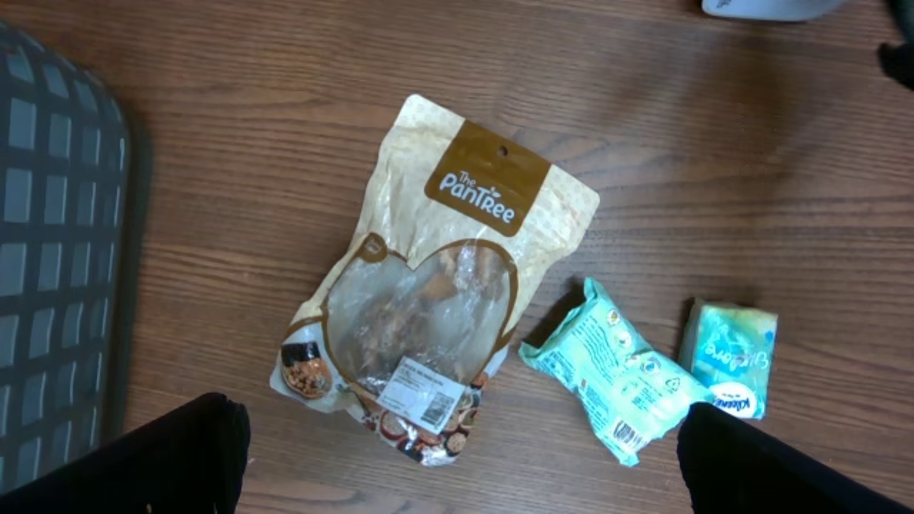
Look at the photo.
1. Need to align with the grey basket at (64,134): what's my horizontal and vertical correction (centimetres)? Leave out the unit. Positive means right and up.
-21.3, 2.3
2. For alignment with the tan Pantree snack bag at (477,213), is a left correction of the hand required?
No
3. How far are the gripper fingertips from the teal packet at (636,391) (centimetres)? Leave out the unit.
25.3
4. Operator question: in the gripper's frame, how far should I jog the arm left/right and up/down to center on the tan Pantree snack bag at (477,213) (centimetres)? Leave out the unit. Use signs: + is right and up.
1.3, -3.6
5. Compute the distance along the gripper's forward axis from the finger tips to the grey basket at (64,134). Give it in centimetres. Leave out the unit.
18.1
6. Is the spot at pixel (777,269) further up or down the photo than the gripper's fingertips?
Up
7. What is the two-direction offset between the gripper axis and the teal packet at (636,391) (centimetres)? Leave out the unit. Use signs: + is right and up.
12.0, -14.5
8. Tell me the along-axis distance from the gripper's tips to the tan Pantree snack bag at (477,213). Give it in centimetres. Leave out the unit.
21.6
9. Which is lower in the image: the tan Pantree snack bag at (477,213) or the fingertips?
The fingertips
